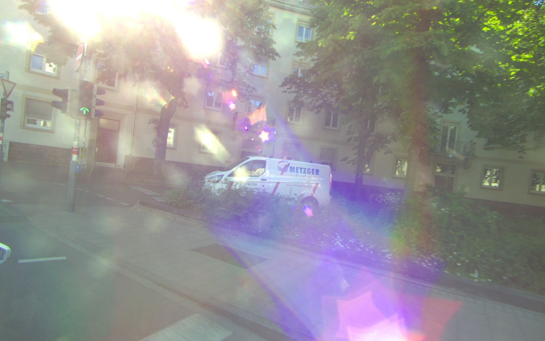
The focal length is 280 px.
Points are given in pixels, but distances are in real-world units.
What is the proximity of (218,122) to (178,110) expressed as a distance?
2.81 meters

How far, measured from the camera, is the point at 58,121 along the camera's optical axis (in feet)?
53.4

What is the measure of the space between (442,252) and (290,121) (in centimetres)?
2222

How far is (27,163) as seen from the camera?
50.2 ft

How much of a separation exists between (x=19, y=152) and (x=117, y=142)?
4.88m

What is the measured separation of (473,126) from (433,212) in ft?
12.4

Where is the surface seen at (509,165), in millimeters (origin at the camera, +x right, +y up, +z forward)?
(17362, 916, 20604)

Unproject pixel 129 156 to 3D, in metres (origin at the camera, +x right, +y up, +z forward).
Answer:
(-9.42, 1.38, 18.22)

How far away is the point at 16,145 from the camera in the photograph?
15.3 meters

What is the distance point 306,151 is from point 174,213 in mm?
15881

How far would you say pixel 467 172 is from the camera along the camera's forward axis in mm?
21317

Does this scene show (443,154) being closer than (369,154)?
No

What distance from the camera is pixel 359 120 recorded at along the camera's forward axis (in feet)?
23.9

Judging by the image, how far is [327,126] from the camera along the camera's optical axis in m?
22.2

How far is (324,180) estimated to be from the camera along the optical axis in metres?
10.6

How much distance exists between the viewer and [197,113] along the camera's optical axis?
1979 centimetres

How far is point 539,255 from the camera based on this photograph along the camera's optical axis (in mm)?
4124

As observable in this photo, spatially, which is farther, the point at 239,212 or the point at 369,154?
the point at 369,154

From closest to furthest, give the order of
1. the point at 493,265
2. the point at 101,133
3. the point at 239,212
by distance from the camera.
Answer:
1. the point at 493,265
2. the point at 239,212
3. the point at 101,133

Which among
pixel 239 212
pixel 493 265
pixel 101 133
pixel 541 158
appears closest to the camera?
pixel 493 265

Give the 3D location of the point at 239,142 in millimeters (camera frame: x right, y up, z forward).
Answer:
(-2576, 2585, 20887)

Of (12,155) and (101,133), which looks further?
(101,133)

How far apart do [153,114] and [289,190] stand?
508 inches
